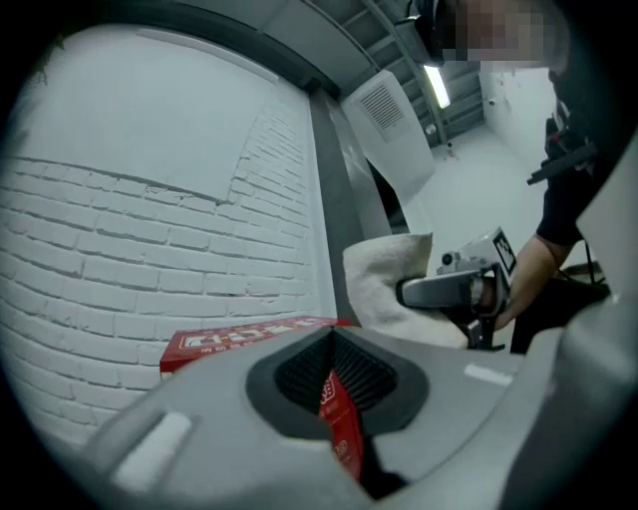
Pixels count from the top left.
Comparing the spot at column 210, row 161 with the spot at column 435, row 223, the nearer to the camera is the spot at column 210, row 161.
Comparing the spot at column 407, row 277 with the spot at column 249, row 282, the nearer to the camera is the spot at column 407, row 277.
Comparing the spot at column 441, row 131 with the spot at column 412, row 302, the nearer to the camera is the spot at column 412, row 302.
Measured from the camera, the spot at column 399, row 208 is 314.0 centimeters away.
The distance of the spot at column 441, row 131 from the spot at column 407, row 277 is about 428.3 centimeters.
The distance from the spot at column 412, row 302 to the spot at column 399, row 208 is 359.2 centimeters.
